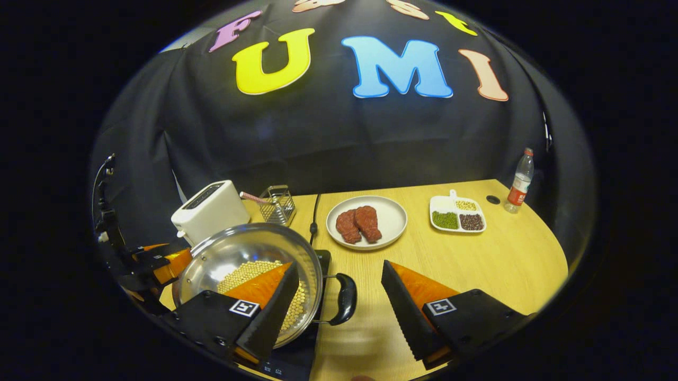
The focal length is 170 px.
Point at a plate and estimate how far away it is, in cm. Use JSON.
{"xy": [392, 216], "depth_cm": 44.0}
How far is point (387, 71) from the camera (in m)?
0.387
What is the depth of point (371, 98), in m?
0.449
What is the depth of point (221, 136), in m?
0.517
